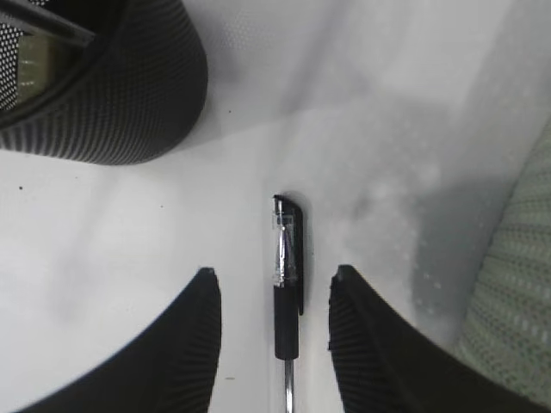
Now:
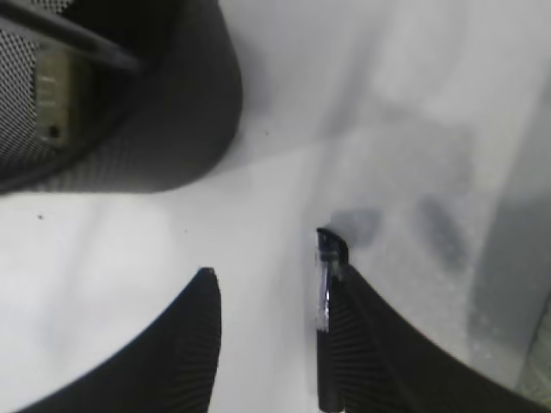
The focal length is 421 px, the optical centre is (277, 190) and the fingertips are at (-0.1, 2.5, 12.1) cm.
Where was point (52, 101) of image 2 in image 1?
[32, 81]
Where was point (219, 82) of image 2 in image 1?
[178, 57]
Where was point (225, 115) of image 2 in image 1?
[189, 90]
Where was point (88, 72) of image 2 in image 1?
[65, 55]
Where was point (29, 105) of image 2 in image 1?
[12, 86]
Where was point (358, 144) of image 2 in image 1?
[314, 120]
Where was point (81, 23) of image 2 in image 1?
[57, 13]
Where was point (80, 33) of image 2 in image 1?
[58, 21]
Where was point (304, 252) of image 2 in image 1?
[263, 216]
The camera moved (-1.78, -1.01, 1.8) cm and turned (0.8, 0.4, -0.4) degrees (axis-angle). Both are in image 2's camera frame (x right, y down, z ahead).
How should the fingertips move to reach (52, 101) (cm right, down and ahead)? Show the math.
In image 1: (32, 81)
Lens distortion: small
With the camera's turn undone = (32, 81) rotated by (-0.8, -0.4, 0.4) degrees = (30, 85)
Disparity in x = 30 - 52 = -22 px
Pixels from centre = 30 - 277 = -247 px
Depth = (focal length * move right - pixels from centre * move ahead) / disparity = (421 * (-1.78) - (-247) * 1.8) / (-22) = (-749.38 - (-444.6)) / (-22) = -304.78 / (-22) = 13.9 cm
Right of the camera = (x - centre x) * depth / focal length = (52 - 277) * 13.9 / 421 = -7.4 cm
Down from the camera = (y - centre y) * depth / focal length = (101 - 190) * 13.9 / 421 = -2.9 cm
Offset = (right, down, depth) - fingertips = (-7.4, -2.9, 13.9) - (-0.1, 2.5, 12.1) = (-7.3, -5.4, 1.8) cm
Between the fingers? no
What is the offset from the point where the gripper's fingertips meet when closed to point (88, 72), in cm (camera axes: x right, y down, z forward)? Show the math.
In image 1: (65, 55)
Lens distortion: small
With the camera's turn undone = (65, 55) rotated by (-0.8, -0.4, 0.4) degrees = (63, 60)
Disparity in x = 63 - 88 = -25 px
Pixels from centre = 63 - 277 = -214 px
Depth = (focal length * move right - pixels from centre * move ahead) / disparity = (421 * (-1.78) - (-214) * 1.8) / (-25) = (-749.38 - (-385.2)) / (-25) = -364.18 / (-25) = 14.6 cm
Right of the camera = (x - centre x) * depth / focal length = (88 - 277) * 14.6 / 421 = -6.6 cm
Down from the camera = (y - centre y) * depth / focal length = (72 - 190) * 14.6 / 421 = -4.1 cm
Offset = (right, down, depth) - fingertips = (-6.6, -4.1, 14.6) - (-0.1, 2.5, 12.1) = (-6.5, -6.6, 2.5) cm
Between the fingers? no
